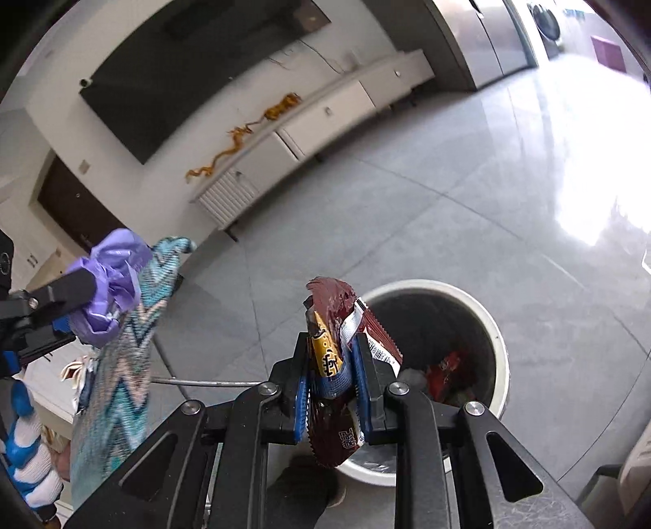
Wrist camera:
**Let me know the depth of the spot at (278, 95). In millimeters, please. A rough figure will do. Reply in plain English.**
The spot at (278, 95) sits 1302 mm from the camera.

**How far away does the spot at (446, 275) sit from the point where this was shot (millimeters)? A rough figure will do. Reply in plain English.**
Looking through the camera, the spot at (446, 275) is about 578 mm away.

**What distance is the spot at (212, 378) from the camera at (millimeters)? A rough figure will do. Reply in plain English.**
Relative to the camera, the spot at (212, 378) sits at a depth of 844 mm.

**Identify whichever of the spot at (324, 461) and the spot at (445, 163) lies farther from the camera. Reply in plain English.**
Ranking the spot at (324, 461) and the spot at (445, 163) by depth, the farther comes out as the spot at (445, 163).

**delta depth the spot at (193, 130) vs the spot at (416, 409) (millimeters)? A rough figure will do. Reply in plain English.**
Measured from the camera, the spot at (193, 130) sits behind the spot at (416, 409) by 1161 mm.

